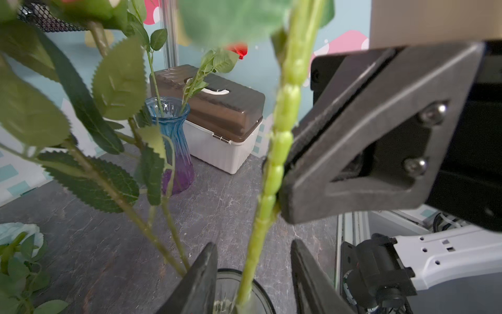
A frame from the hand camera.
State the lateral offset of the thin green stem seen at (96, 177) with respect to the gripper tips. I need it in millimetres.
Answer:
87 mm to the left.
how far ahead along the gripper direction is the thin green stem seen at (96, 177)
I need it in millimetres.
Answer:
~19 mm.
